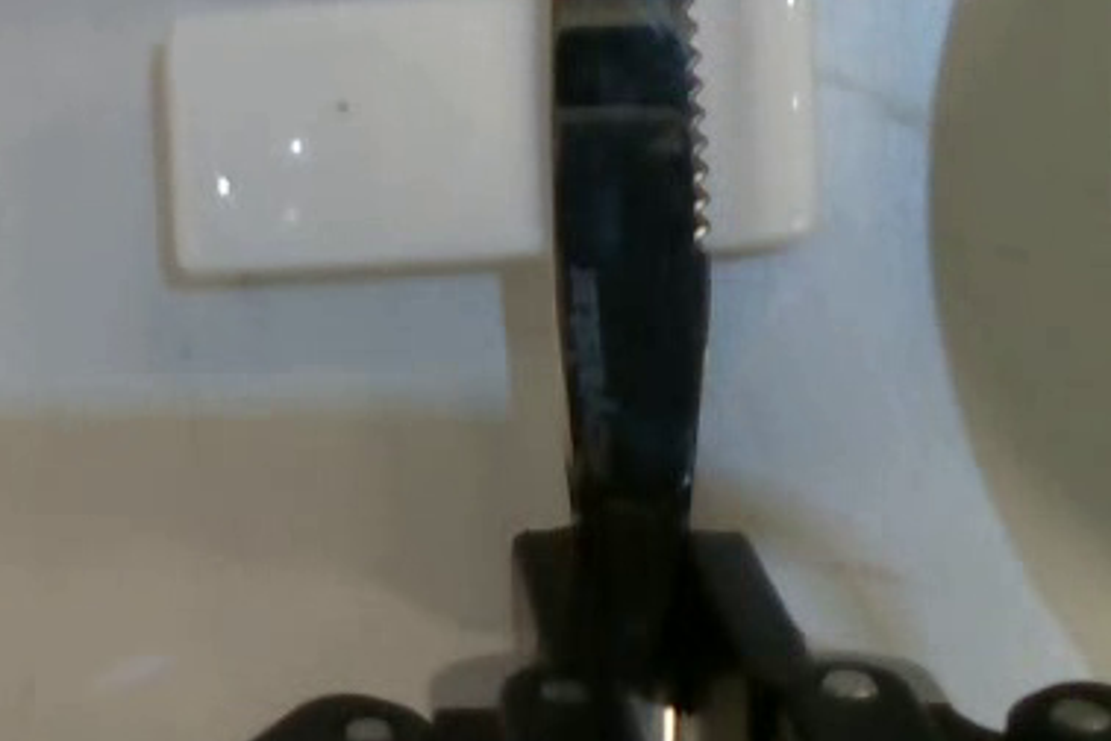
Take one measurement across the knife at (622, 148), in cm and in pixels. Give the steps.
Physical size ≈ 1.4 cm
Edges: (553, 150), (700, 147)
Apparent size = √((700 − 553)² + (150 − 147)²) = 147 px
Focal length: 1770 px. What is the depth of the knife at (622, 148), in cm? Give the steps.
Depth = focal length × physical size / apparent size = 1770 × 1.4 / 147 = 16.9 cm
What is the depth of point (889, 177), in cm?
21.2
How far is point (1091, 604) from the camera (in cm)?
21.4
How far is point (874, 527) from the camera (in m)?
0.215
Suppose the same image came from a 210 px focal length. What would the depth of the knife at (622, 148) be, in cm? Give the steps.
Depth = focal length × physical size / apparent size = 210 × 1.4 / 147 = 2.0 cm
